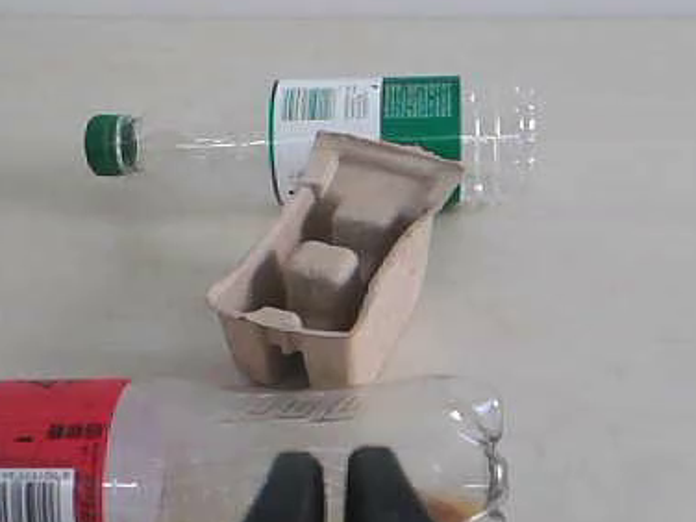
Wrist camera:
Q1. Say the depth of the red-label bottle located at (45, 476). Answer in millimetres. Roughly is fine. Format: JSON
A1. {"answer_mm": 272}

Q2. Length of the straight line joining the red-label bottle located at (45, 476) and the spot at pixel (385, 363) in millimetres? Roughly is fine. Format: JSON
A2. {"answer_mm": 153}

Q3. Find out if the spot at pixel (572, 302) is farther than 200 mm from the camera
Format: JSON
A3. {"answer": true}

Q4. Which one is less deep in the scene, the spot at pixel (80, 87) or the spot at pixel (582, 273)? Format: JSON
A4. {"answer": "spot at pixel (582, 273)"}

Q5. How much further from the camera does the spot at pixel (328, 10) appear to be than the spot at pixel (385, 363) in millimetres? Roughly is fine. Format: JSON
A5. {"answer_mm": 289}

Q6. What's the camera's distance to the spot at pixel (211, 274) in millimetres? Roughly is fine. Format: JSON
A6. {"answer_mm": 435}

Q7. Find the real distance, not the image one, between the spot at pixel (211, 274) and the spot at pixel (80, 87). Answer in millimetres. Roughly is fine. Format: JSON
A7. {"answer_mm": 238}

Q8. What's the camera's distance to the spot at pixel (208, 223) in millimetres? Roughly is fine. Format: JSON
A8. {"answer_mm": 470}

